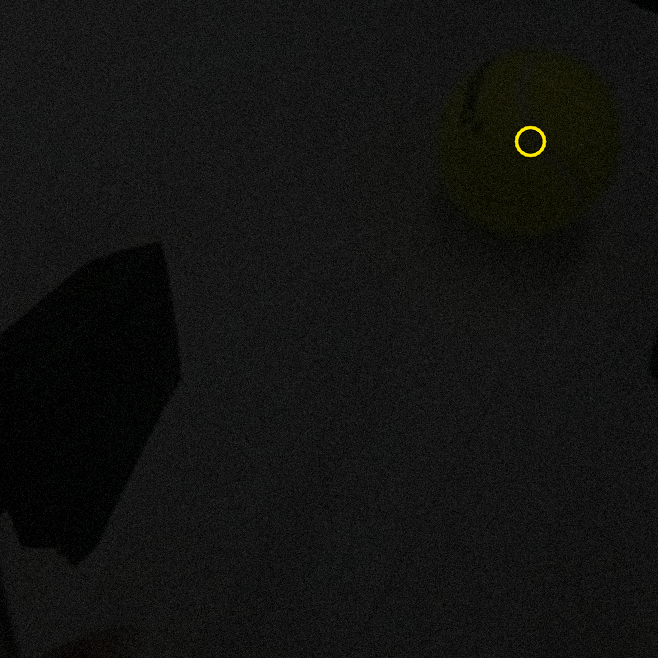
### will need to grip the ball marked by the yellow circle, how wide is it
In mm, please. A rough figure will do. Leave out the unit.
61

